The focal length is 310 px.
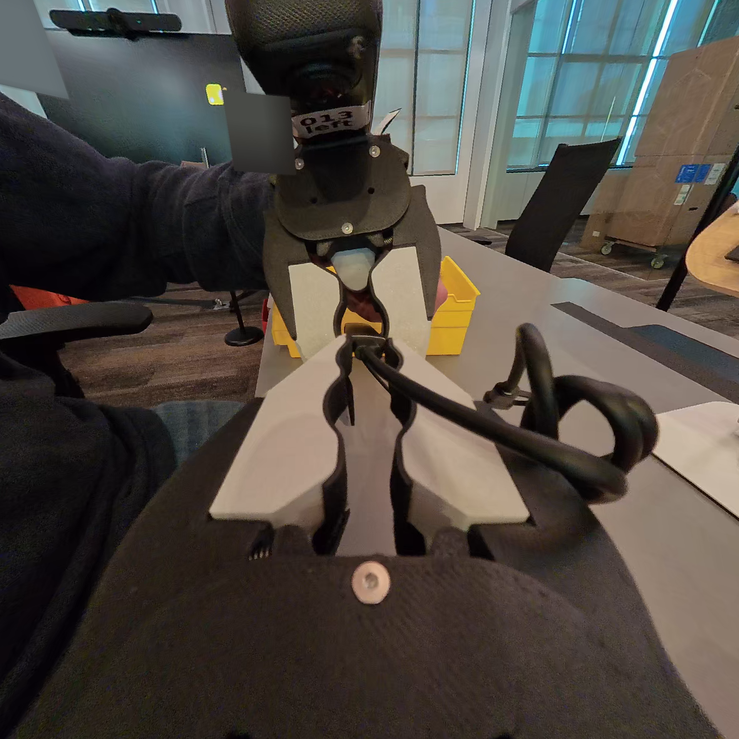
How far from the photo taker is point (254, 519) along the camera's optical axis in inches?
2.47

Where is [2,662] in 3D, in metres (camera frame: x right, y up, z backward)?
(-0.201, -0.161, -0.170)

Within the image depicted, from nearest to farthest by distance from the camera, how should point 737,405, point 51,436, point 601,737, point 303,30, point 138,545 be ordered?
point 601,737 < point 138,545 < point 303,30 < point 51,436 < point 737,405

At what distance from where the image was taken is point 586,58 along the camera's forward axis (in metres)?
4.249

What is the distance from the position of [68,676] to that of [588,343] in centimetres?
61.5

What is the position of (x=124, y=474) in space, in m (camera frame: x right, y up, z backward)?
(-0.222, -0.095, -0.281)

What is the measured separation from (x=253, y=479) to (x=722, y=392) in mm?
571

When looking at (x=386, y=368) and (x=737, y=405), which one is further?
(x=737, y=405)

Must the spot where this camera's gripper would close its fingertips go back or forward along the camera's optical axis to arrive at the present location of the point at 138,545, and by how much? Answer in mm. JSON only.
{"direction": "back", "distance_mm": 95}

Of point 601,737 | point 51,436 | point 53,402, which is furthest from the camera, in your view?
point 53,402

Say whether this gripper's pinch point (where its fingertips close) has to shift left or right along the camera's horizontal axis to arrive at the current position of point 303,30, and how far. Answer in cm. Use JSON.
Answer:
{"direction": "left", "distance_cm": 1.9}

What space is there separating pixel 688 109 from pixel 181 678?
431.4cm

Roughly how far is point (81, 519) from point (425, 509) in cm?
28.7

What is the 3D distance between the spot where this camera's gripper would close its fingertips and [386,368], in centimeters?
4.6

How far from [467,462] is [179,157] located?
398.0cm

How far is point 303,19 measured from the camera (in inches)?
3.31

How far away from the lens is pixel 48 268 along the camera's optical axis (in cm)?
29.9

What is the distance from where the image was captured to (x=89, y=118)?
8.840ft

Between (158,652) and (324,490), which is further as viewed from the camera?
(324,490)

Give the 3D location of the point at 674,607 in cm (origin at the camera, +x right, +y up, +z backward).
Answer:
(20.2, -15.8, -20.6)

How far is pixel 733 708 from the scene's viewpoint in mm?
168

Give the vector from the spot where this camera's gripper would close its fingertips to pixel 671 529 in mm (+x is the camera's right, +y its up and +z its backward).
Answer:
(243, -143, -97)

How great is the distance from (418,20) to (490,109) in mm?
1365

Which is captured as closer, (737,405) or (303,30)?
(303,30)

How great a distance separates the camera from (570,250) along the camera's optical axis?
371.2 cm

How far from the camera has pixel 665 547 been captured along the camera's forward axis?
238mm

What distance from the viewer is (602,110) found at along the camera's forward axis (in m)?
4.631
